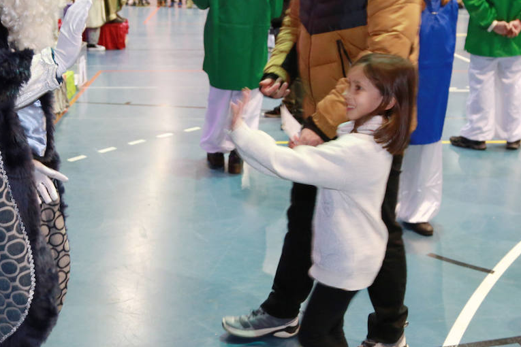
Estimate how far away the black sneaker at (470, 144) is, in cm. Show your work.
Opposite edges: (449, 139), (486, 147)
Real size across the view ≈ 32.2 cm
Size in pixels = √((486 - 449)² + (147 - 139)²) = 38 px
Focal length ≈ 730 px
Depth = focal length × real size / size in pixels = 730 × 32.2 / 38 = 618.6 cm
